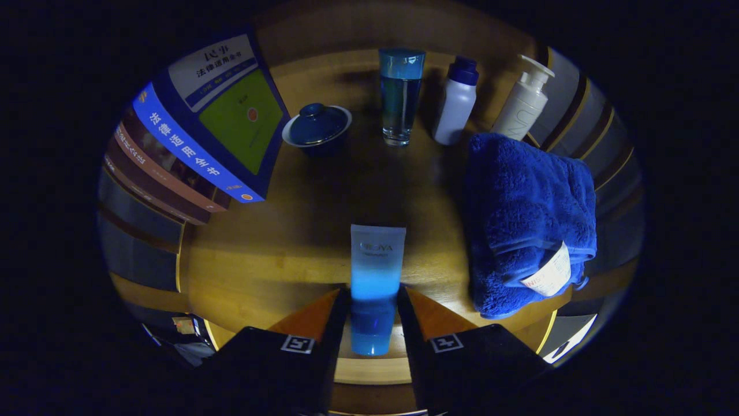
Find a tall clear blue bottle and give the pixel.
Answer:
(400, 95)

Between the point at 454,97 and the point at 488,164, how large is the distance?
0.084 meters

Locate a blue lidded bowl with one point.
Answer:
(317,126)

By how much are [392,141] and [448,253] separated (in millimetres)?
150

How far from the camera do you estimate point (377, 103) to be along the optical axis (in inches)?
8.75

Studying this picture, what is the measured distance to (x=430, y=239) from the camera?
0.534 ft

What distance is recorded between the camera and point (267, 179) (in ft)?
0.631

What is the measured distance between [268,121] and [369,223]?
7.56 inches

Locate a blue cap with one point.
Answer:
(463, 71)

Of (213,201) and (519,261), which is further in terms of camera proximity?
(213,201)

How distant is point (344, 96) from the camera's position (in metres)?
0.207

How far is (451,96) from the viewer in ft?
0.431

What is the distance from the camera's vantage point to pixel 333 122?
16.4cm

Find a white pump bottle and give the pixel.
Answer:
[522, 101]

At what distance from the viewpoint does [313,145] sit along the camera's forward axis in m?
0.162

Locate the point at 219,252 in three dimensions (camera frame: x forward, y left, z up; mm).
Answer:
(163, 183, -50)

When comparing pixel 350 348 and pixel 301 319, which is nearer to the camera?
pixel 301 319

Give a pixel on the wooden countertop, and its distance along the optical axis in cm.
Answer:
(277, 254), 16.3 cm

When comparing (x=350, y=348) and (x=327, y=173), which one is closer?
(x=350, y=348)

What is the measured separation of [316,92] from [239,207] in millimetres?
198

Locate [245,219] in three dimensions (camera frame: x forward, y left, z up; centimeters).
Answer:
(17.9, 14.7, -0.5)

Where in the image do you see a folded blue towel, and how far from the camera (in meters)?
(528, 219), 0.088 meters

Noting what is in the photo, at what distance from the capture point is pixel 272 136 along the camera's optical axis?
19.6 cm
